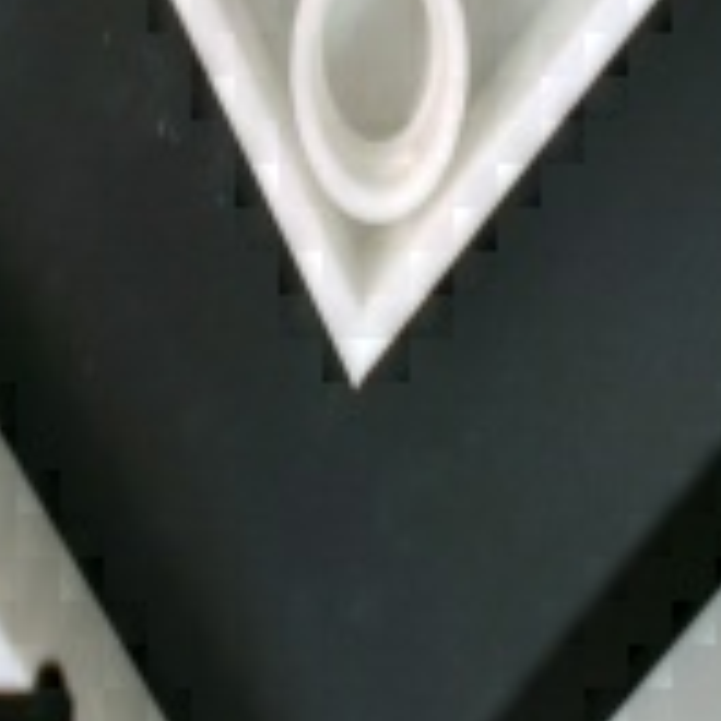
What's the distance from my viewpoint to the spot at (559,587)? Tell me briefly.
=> The camera sees the spot at (559,587) at a depth of 208 millimeters.
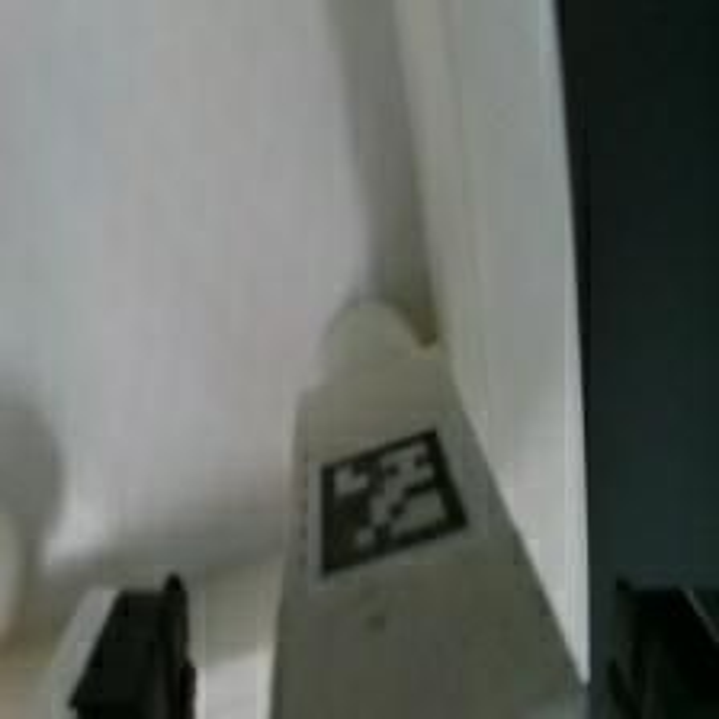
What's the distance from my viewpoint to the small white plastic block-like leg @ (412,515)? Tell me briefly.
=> The camera sees the small white plastic block-like leg @ (412,515) at a depth of 75 millimeters.
